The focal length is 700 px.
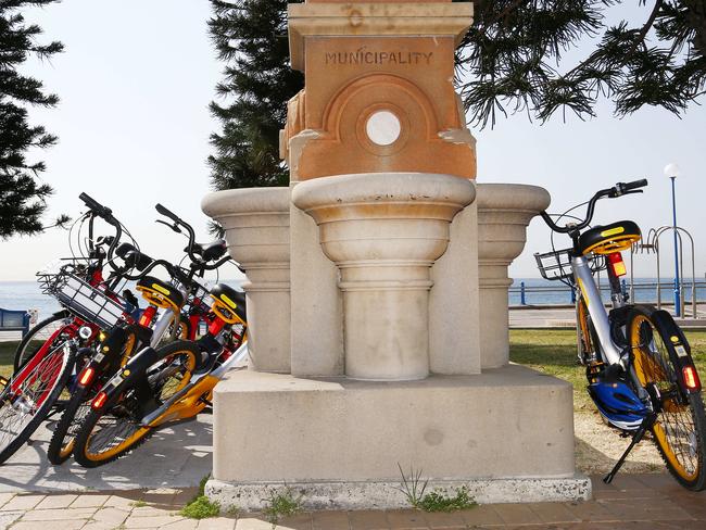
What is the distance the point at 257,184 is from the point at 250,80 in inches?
95.6

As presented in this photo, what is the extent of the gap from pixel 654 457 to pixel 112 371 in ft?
10.6

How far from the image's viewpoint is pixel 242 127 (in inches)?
664

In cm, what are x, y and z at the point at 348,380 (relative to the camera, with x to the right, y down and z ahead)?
(-2, 57, 345)

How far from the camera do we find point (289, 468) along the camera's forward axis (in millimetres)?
3172

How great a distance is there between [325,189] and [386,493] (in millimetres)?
1410

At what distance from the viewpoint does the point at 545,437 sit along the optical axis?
3.24m

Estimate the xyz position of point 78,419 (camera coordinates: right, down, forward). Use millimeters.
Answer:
(-1607, 907, 4121)

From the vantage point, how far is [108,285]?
5176mm

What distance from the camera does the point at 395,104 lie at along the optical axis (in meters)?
3.69

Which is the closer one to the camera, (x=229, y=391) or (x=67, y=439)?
(x=229, y=391)

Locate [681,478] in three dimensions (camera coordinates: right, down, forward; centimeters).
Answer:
(156, 101, 334)

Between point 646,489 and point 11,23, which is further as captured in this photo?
point 11,23

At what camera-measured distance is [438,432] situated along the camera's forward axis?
3209 millimetres

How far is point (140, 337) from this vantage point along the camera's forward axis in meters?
4.30

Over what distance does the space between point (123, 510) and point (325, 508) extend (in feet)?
3.08

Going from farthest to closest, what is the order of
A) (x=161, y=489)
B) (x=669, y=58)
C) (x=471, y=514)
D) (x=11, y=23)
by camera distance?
(x=11, y=23), (x=669, y=58), (x=161, y=489), (x=471, y=514)

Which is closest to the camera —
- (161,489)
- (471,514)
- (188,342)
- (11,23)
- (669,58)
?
(471,514)

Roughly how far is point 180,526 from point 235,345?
88.6 inches

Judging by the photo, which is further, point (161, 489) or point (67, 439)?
point (67, 439)

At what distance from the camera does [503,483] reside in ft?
10.5

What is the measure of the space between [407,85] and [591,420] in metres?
2.93

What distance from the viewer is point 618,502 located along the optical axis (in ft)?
10.5
